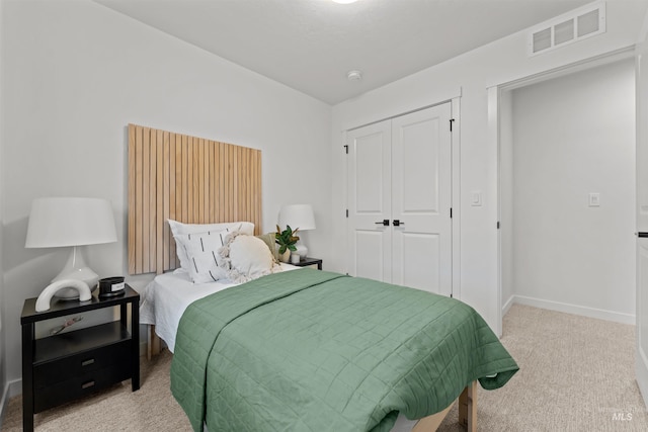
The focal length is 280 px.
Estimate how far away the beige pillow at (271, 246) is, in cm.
260.5
